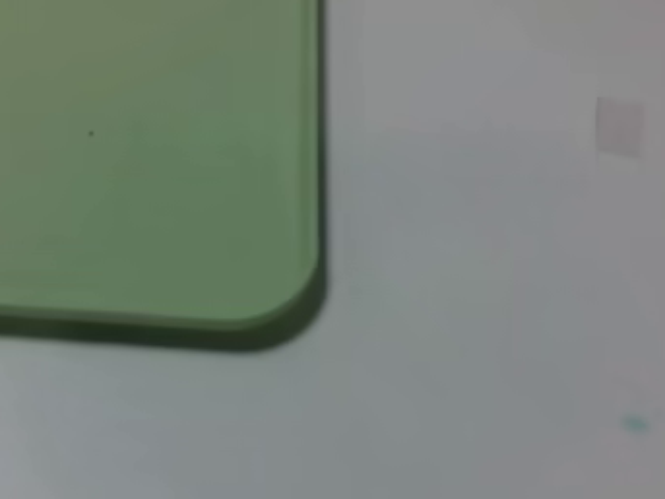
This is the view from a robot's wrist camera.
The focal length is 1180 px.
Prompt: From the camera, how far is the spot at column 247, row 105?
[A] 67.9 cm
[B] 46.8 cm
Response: B

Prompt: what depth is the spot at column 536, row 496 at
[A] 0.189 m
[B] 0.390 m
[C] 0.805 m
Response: B

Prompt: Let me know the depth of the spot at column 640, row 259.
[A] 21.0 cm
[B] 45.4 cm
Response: B

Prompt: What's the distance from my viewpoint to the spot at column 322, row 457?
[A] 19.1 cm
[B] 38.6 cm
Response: B

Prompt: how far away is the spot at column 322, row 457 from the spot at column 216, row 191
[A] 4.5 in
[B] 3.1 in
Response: A

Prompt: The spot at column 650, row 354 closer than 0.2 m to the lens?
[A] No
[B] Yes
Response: A

